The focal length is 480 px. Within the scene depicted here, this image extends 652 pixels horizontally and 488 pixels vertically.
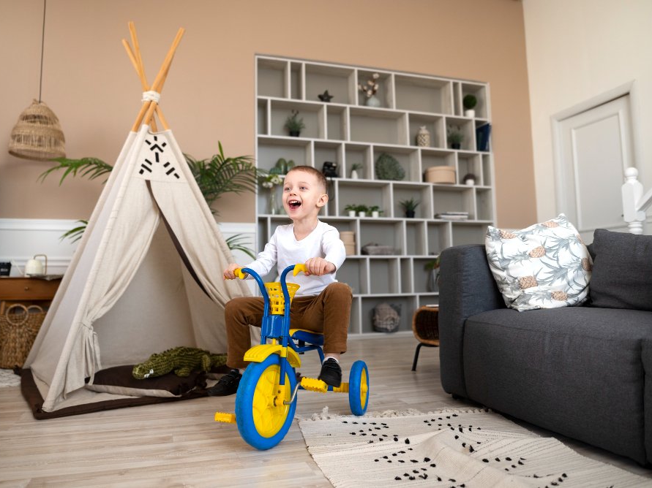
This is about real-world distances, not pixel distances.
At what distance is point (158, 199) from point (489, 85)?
3786 mm

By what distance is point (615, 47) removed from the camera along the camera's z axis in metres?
4.01

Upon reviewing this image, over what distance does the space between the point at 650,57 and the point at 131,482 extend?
4.43 m

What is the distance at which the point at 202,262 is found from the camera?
2.32 metres

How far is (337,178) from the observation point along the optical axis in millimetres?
4146

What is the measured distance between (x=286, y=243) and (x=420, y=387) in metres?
0.98

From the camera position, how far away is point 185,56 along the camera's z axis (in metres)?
3.84

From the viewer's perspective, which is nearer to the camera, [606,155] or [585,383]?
[585,383]

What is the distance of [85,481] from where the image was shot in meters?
1.19

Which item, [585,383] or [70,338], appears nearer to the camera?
[585,383]

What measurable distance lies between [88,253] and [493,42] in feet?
14.3

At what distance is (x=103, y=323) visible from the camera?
2570 millimetres

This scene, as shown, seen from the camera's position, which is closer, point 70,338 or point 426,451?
point 426,451

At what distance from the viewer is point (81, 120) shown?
354cm

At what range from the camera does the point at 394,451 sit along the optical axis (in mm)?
1380

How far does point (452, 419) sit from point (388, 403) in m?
0.32

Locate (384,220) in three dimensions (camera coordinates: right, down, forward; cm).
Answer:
(53, -22, 435)

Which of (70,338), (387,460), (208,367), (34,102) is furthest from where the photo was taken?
(34,102)

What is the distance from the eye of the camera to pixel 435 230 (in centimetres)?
475

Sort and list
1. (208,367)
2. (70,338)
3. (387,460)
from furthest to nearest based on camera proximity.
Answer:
(208,367) → (70,338) → (387,460)

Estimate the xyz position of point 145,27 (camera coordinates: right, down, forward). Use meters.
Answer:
(-1.43, -1.72, 3.77)

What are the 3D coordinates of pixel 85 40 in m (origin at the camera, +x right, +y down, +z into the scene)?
(-1.83, -1.55, 3.61)

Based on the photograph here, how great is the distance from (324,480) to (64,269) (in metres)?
2.91
